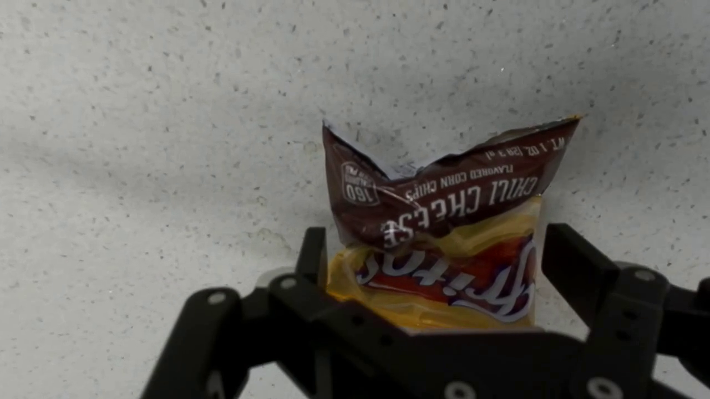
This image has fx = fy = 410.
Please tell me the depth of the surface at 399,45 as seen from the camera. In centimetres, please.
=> 17.4cm
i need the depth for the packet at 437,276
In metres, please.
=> 0.178m
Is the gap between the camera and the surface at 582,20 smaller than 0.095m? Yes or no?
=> no
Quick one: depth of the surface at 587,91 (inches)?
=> 7.1in
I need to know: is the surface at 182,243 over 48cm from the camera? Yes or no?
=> no
